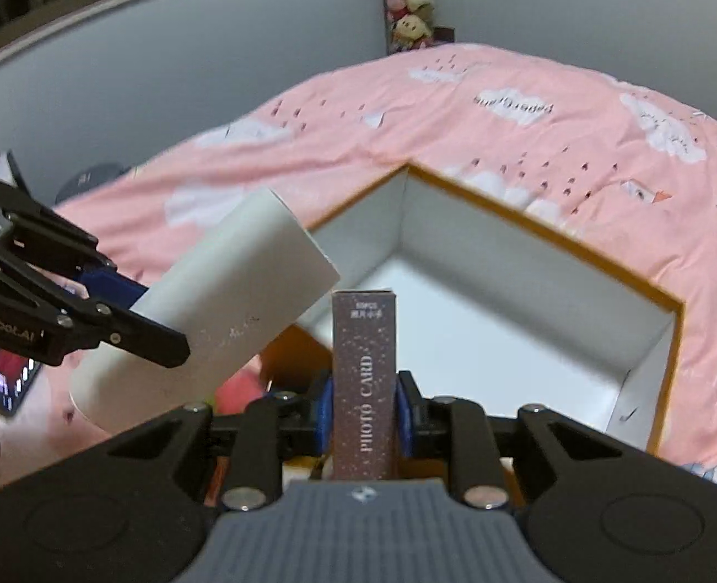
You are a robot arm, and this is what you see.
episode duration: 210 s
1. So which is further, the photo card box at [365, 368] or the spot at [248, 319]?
the spot at [248, 319]
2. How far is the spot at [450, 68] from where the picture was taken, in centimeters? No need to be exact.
101 centimeters
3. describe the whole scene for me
A gripper in the foreground holds a slim dark speckled box marked PHOTO CARD, while a second black gripper on the left holds a whitish cylinder. Behind them an open white box with orange-brown edges sits on pink bedding patterned with clouds. Grey walls and some plush toys are visible in the background.
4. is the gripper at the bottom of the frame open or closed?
closed on a small box
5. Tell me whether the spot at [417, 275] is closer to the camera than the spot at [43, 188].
yes
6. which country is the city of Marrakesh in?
Morocco
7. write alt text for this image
Two robot grippers hold a slim box and a pale cylinder near an open white box on pink bedding.
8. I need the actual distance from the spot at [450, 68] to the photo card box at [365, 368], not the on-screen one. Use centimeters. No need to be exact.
112 centimeters
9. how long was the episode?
210 s
